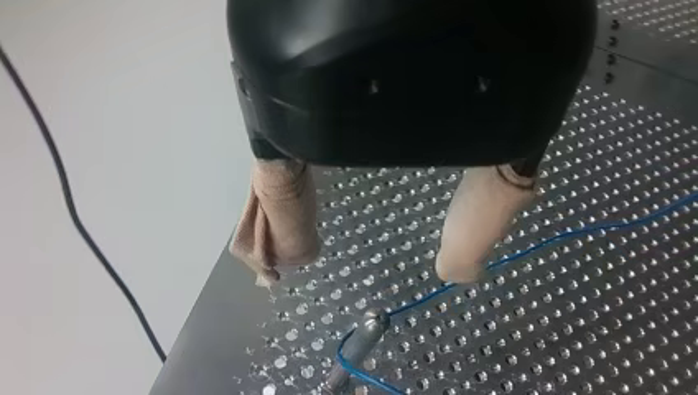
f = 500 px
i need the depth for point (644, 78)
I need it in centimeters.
55.0 centimeters

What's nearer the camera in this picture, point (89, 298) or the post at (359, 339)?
the post at (359, 339)

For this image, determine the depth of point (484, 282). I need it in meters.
0.405 meters

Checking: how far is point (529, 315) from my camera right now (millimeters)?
397 millimeters

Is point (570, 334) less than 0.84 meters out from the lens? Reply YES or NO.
YES

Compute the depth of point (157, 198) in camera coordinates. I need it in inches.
15.6 inches

